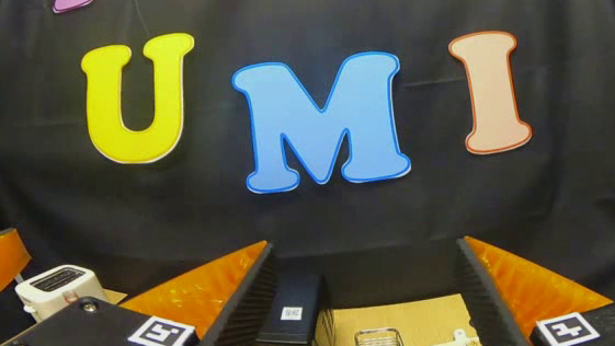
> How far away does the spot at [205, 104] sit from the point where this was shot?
approx. 74.5 cm
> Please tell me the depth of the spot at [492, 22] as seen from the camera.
approx. 67.7 cm
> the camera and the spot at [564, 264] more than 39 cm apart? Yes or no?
yes
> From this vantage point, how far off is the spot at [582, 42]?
approx. 62.4 cm
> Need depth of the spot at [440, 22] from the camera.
approx. 69.0 cm
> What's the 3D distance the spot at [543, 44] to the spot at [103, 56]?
approx. 111.7 cm
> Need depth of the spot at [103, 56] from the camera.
approx. 73.5 cm
